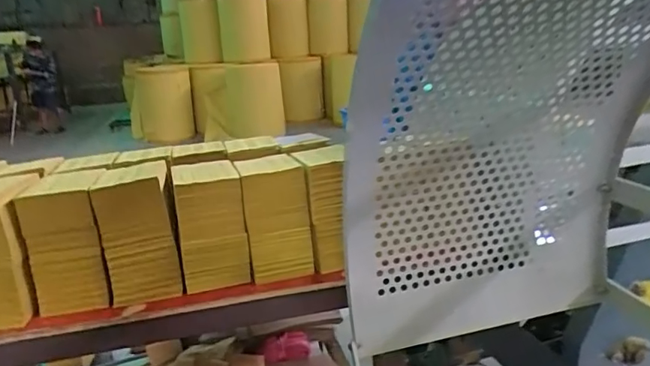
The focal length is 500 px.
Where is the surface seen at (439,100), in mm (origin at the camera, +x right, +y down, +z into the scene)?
(158, -113, 688)

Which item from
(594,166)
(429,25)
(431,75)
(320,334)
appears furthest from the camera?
(320,334)

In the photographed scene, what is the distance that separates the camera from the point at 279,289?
0.920 metres

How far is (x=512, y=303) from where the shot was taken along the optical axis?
82.4cm

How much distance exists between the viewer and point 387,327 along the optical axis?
2.651 feet

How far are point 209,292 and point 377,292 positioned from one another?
1.013ft

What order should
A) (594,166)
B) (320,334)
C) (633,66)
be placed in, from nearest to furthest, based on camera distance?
(633,66), (594,166), (320,334)

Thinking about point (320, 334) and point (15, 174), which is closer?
point (15, 174)

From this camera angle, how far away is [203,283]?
2.989 feet

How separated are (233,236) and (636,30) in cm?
70.2

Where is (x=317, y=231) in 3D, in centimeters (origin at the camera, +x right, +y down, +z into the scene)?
(-1.5, 9.3, 95.6)

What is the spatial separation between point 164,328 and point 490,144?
0.623 metres

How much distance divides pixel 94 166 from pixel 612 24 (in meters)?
0.899

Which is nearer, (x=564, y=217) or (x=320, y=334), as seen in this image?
(x=564, y=217)

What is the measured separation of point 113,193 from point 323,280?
39.9 centimetres

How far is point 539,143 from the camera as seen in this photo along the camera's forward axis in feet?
2.550

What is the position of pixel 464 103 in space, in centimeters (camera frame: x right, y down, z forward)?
(19.6, -11.2, 70.3)

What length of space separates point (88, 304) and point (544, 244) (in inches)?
31.38

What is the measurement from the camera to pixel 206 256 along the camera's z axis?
2.952ft

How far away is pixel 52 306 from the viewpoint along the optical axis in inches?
33.85

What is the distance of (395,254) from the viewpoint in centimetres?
79.6

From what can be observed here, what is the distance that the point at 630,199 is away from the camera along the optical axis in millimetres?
851
